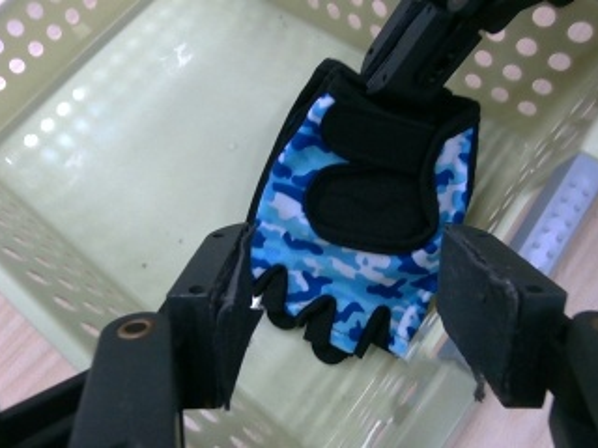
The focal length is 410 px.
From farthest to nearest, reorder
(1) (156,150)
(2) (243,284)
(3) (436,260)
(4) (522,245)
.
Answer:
(1) (156,150) > (3) (436,260) > (4) (522,245) > (2) (243,284)

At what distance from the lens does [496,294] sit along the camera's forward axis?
7.3cm

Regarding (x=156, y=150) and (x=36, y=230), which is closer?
(x=36, y=230)

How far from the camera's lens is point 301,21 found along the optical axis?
0.842 ft

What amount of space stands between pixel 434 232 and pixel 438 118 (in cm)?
4.7

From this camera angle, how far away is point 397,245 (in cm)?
17.1

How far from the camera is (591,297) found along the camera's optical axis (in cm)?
18.5

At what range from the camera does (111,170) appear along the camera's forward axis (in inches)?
9.30

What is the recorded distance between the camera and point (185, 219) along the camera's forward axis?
221 mm

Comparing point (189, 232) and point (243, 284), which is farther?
point (189, 232)

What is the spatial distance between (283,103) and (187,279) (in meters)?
0.182

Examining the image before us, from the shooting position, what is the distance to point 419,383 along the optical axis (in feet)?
0.399

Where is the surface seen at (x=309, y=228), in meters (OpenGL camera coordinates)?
(0.005, -0.002, -0.184)

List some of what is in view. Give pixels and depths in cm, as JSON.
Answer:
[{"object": "glove", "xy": [357, 224], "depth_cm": 17.8}]

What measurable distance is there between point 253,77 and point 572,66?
0.167 meters

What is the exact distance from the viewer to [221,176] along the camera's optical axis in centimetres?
22.8

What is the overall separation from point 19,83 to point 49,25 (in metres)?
0.039

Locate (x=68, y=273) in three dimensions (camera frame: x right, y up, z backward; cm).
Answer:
(-9.6, -2.1, -17.2)
